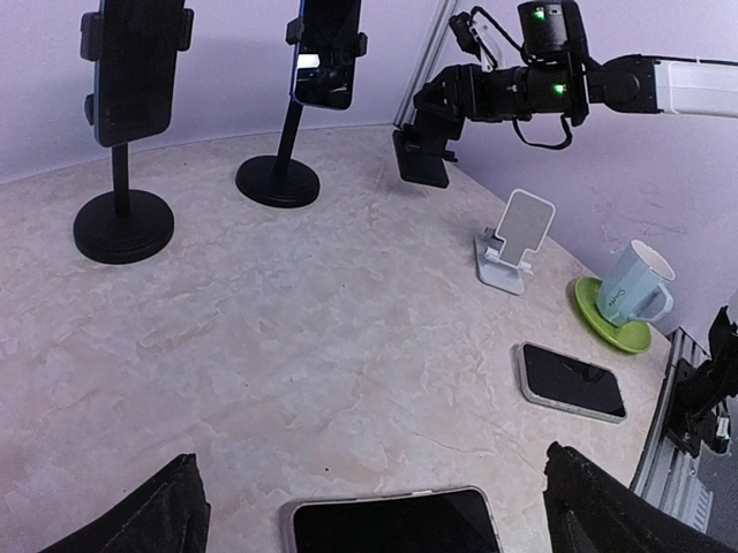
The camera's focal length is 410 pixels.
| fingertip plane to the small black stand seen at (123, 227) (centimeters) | 28 |
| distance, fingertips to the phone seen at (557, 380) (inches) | 14 |
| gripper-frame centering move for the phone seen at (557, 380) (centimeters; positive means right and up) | (20, -18) |
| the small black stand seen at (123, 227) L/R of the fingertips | left |
